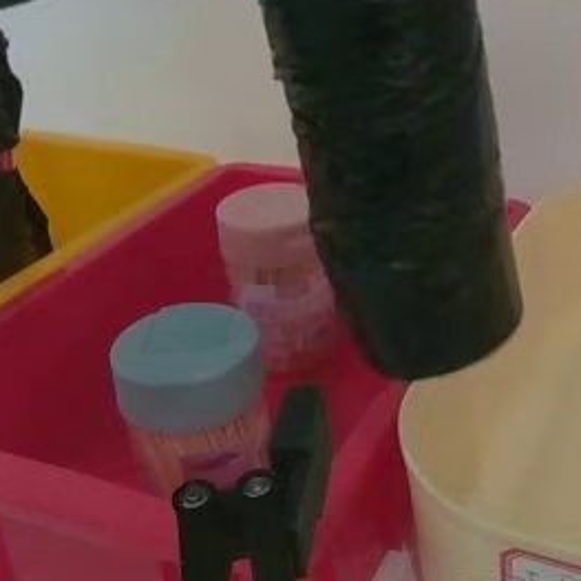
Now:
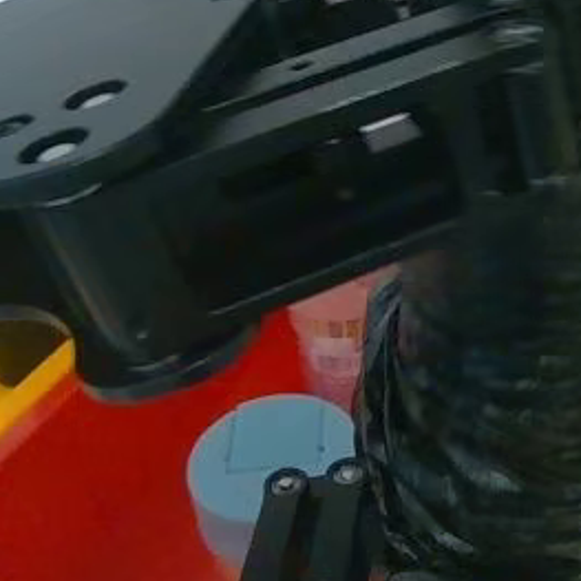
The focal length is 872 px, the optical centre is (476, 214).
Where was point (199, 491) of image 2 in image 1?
[119, 366]
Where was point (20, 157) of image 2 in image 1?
moved
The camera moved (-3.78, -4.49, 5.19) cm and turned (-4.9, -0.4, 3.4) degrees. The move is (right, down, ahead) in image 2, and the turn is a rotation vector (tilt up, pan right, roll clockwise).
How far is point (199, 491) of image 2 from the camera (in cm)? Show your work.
Same point in image 1: (119, 366)
Lens distortion: small
Corrected for the turn = (119, 366) rotated by (4.9, 0.4, -3.4) degrees = (138, 310)
Shift in y = 310 - 491 = -181 px
Pixels from centre = 310 - 214 = 96 px
Depth = (focal length · move down - pixels from centre · move ahead) / shift = (872 · (-4.49) - 96 · 5.19) / (-181) = (-3915.28 - 498.24) / (-181) = -4413.52 / (-181) = 24.4 cm
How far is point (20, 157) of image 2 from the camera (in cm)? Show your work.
Same point in image 1: it moved, so can't triangulate
Depth by eye ≈ 7.2 cm
